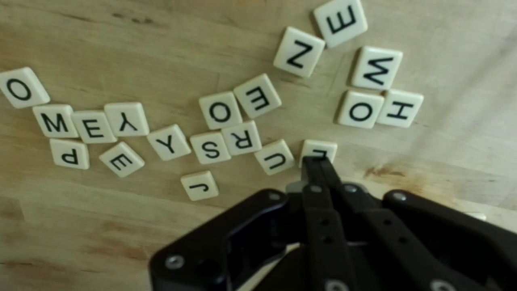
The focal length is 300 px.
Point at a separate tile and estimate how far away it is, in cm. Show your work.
Position in the image: (379, 61)
Edges: (373, 89), (380, 48)
Size in the image = sqrt((380 - 373)**2 + (89 - 48)**2) = 42 px
Real size ~ 1.9 cm
Depth = focal length * real size / size in the image = 300 * 1.9 / 42 = 13.6 cm
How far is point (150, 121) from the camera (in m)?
0.161
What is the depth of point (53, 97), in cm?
15.4
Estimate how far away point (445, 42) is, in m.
0.136
